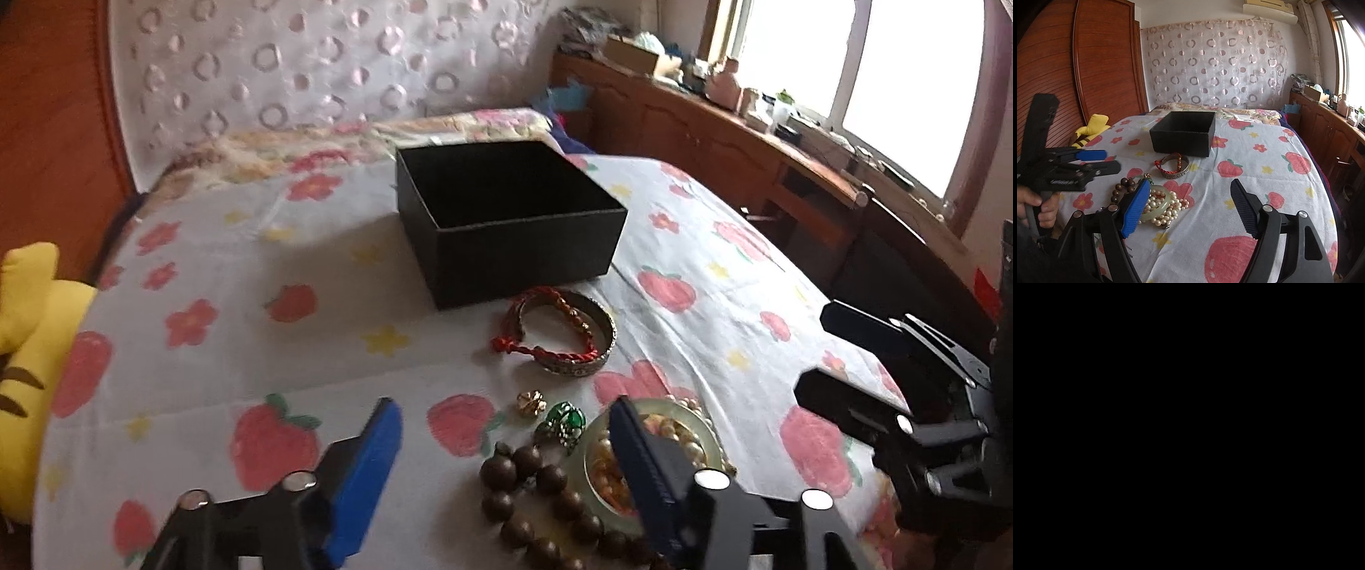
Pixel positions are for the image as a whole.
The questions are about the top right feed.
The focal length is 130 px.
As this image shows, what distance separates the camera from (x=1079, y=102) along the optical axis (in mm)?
643

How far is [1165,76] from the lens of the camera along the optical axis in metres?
2.00

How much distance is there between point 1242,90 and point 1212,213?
6.795ft

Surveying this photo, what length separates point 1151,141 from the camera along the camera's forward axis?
349mm

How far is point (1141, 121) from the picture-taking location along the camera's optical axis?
0.49 metres

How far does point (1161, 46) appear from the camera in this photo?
67.18 inches

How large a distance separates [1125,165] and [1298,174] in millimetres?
365

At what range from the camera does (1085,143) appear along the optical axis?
1.858 feet

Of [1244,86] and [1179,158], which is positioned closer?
[1179,158]

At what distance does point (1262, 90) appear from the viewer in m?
1.72

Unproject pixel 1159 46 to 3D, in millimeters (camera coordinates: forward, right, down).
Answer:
(1718, -512, -1651)

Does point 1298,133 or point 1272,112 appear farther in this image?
point 1298,133

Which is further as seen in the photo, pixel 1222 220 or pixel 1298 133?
pixel 1298 133

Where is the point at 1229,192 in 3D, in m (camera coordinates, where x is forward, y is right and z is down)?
(0.196, 0.061, 0.071)

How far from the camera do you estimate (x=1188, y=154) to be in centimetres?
27.9

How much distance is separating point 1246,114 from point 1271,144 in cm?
103.7

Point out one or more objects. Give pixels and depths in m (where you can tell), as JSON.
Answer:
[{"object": "open black box", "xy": [1182, 141], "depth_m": 0.266}, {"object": "yellow plush toy", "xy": [1091, 128], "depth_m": 0.609}, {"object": "wooden wardrobe", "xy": [1093, 65], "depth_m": 0.655}, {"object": "brown bead bracelet", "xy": [1121, 187]}, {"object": "silver bangle", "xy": [1173, 176]}, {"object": "jade bangle", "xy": [1167, 197]}]

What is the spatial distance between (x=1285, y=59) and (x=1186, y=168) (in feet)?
7.39
